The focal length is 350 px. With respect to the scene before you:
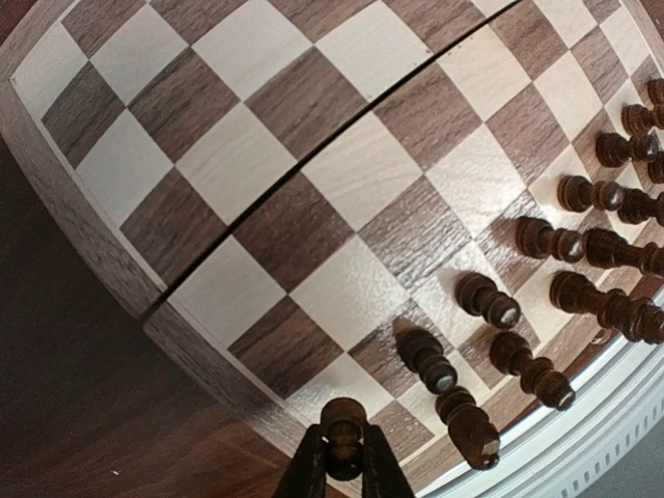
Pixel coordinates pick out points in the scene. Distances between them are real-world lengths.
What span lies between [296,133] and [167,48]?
0.058 metres

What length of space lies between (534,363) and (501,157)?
0.074 meters

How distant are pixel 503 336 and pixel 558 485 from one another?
0.172m

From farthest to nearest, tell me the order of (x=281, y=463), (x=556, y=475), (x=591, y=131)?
1. (x=556, y=475)
2. (x=281, y=463)
3. (x=591, y=131)

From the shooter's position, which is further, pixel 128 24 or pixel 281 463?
pixel 281 463

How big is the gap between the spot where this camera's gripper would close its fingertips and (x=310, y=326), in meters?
0.041

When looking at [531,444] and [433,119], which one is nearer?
[433,119]

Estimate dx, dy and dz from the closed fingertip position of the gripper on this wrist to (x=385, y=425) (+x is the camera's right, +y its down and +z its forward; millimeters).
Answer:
(17, 14, 37)

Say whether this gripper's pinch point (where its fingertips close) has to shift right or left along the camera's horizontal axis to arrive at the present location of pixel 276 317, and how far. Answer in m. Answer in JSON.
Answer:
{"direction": "left", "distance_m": 0.023}

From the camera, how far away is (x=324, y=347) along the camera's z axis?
120mm

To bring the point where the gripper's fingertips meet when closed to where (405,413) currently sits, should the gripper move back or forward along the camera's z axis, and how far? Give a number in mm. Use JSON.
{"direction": "forward", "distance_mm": 37}

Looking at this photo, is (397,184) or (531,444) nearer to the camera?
(397,184)

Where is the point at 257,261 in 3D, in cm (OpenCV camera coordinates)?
(-2.7, 0.1, 11.2)

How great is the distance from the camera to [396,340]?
12.3 cm

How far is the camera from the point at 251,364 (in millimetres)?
119

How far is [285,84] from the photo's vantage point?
0.336ft

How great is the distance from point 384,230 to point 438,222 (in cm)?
1.9

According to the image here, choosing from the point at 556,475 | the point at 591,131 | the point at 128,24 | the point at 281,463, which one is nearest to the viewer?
the point at 128,24

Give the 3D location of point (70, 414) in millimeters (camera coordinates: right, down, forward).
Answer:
(-153, 87, 143)

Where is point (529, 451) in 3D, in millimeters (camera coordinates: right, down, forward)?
(118, 120, 173)

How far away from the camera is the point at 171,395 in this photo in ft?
0.476

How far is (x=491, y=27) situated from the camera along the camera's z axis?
104 millimetres

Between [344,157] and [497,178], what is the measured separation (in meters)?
0.056

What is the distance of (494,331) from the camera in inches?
4.99

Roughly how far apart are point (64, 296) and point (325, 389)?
0.131 meters

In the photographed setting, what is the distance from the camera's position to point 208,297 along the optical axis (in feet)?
0.370

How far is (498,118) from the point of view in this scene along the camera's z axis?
4.36 inches
